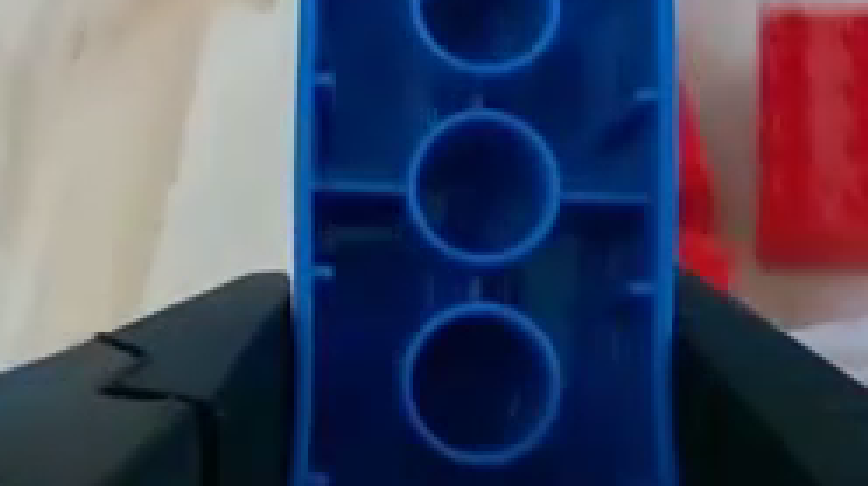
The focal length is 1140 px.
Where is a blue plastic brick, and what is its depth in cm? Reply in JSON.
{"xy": [488, 92], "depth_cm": 10.3}
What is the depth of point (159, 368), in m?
0.073
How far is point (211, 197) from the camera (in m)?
0.327
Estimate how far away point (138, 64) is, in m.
0.364
